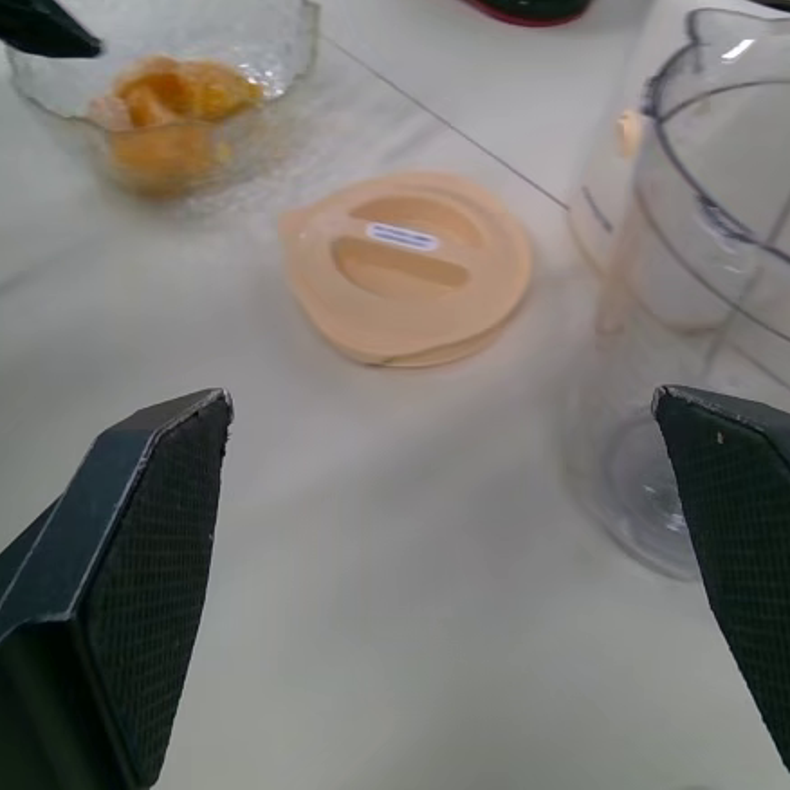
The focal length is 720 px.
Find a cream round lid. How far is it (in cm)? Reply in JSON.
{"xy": [406, 266], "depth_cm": 37.2}
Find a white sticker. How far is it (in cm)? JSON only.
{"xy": [383, 231], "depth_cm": 37.8}
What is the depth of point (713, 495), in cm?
8.5
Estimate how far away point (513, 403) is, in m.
0.341
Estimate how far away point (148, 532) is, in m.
0.070
